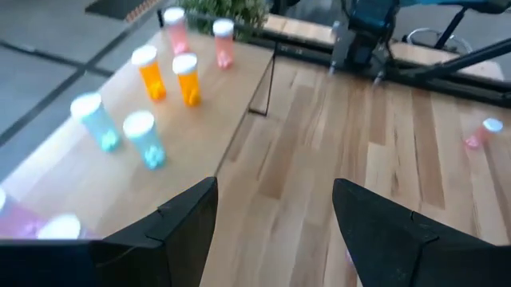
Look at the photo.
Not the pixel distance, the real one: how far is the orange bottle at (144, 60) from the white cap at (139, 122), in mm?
roughly 98 mm
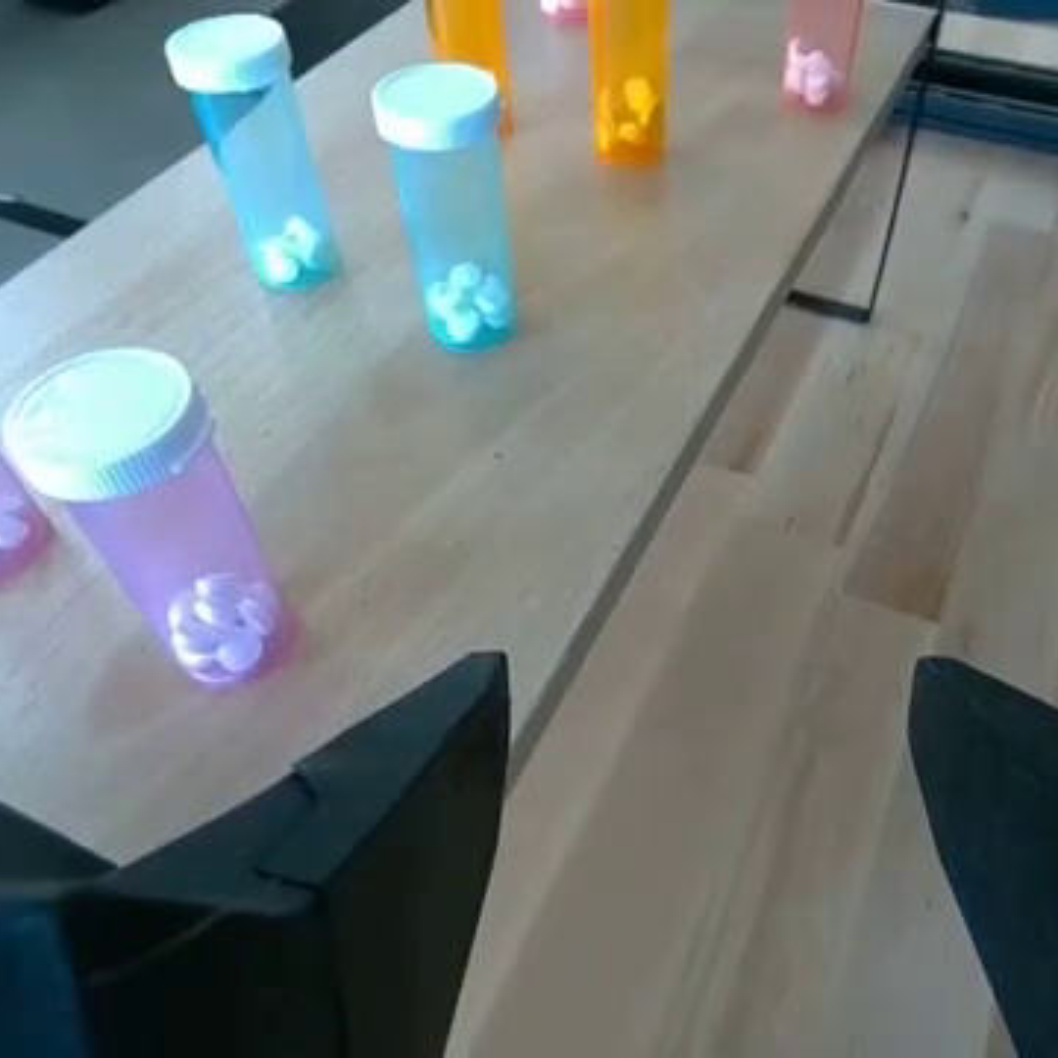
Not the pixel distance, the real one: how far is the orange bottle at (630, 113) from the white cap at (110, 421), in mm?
roughly 201 mm
